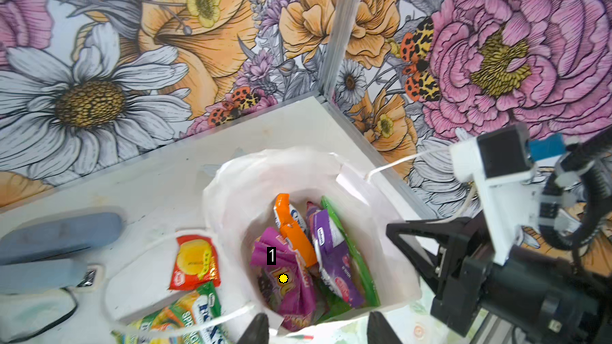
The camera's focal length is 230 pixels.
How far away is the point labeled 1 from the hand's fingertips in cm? 26.7 centimeters.
